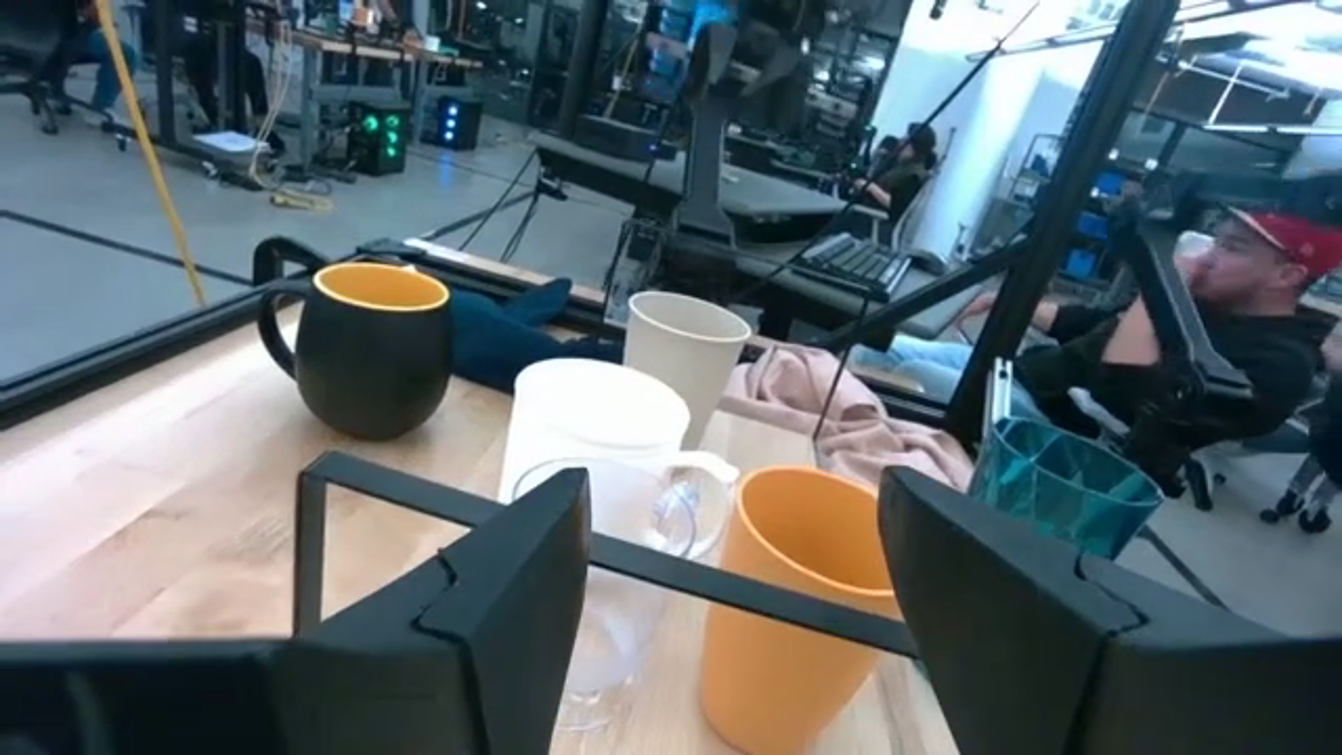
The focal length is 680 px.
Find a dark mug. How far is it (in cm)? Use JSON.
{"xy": [365, 363], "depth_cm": 44.8}
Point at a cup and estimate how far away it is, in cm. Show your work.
Position in the image: (705, 344)
Edges: (626, 341), (725, 387)
Size in pixels = √((725 - 626)² + (387 - 341)²) = 109 px
Real size ≈ 6.8 cm
Depth = focal length · real size / size in pixels = 680 · 6.8 / 109 = 42.4 cm
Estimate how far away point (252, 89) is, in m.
4.097
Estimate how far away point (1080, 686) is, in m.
0.062
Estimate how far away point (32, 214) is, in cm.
282.4
